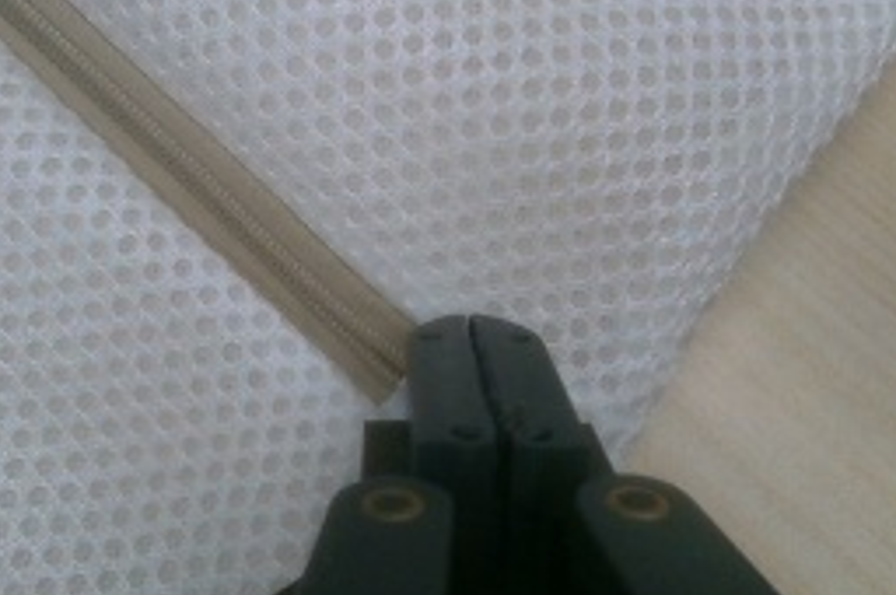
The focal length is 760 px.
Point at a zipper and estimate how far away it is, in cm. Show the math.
Pixel: (166, 138)
Edge pixels: (125, 159), (176, 106)
Size in pixels = √((176 − 125)² + (159 − 106)²) = 74 px
Physical size ≈ 1.0 cm
Depth = focal length × physical size ÷ size in pixels = 760 × 1.0 ÷ 74 = 10.3 cm
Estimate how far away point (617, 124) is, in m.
0.100
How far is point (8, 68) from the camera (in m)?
0.108
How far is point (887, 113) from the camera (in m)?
0.119
